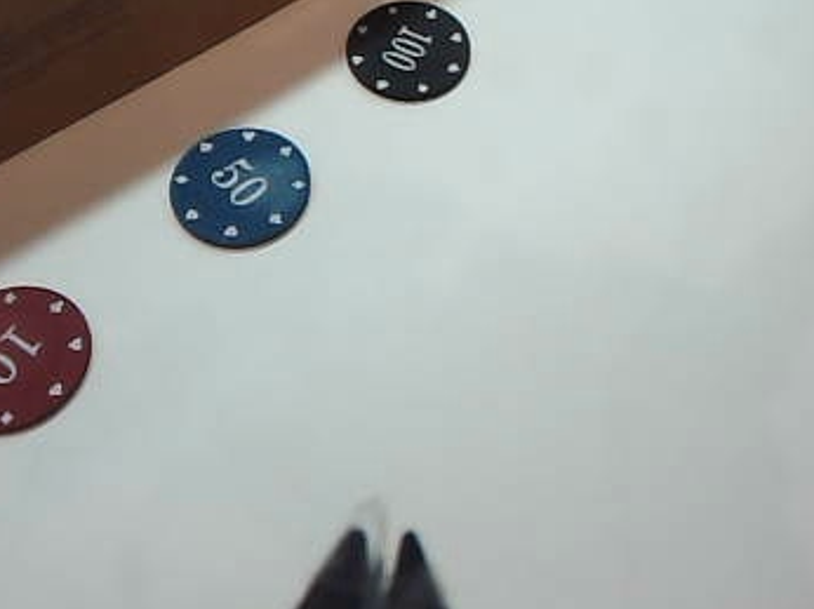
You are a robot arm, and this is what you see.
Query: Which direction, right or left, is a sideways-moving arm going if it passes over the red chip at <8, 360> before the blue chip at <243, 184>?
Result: Right
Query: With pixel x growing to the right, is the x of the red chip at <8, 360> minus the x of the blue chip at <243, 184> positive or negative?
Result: Negative
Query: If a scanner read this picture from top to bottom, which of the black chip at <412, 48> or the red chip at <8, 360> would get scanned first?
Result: The black chip
